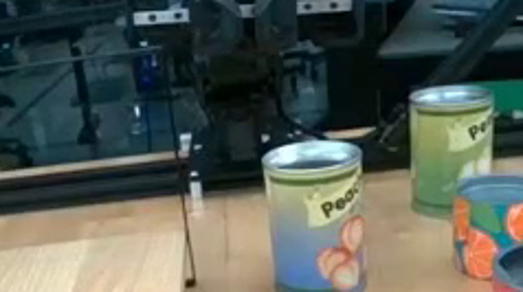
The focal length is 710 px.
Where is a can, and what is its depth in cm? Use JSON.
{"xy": [313, 170], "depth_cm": 48.5}
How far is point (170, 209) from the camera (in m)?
0.718
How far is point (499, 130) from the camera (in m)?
0.755
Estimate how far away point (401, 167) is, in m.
0.736
